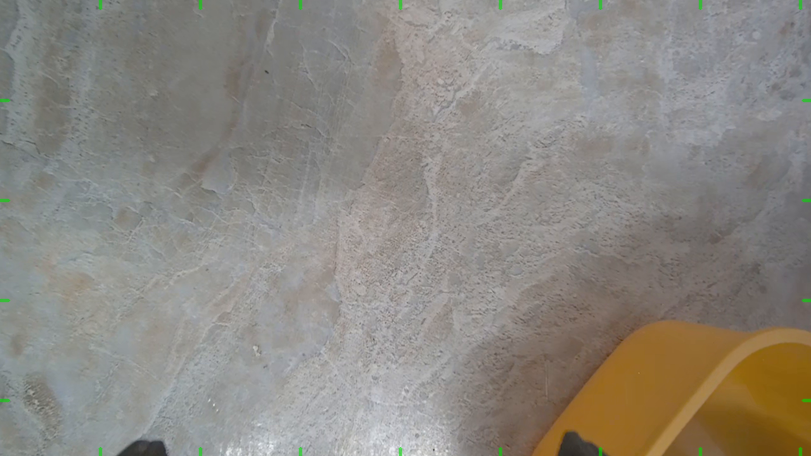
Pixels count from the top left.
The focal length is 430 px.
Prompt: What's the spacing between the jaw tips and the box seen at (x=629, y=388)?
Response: Roughly 0.157 m

